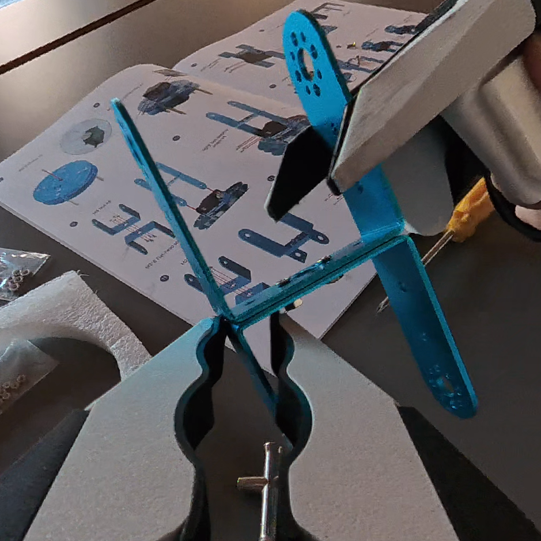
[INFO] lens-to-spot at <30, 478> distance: 7.2 cm.
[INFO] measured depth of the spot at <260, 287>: 25.1 cm.
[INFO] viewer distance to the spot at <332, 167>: 12.3 cm.
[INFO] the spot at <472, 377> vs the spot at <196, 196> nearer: The spot at <472, 377>.
